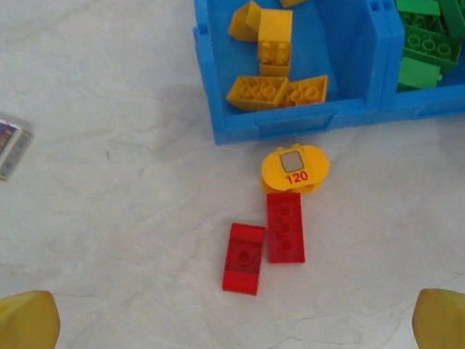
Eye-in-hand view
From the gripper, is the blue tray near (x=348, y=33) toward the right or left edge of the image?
right
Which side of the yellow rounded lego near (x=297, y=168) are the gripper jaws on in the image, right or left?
left
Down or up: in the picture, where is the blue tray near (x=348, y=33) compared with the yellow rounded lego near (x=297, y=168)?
up
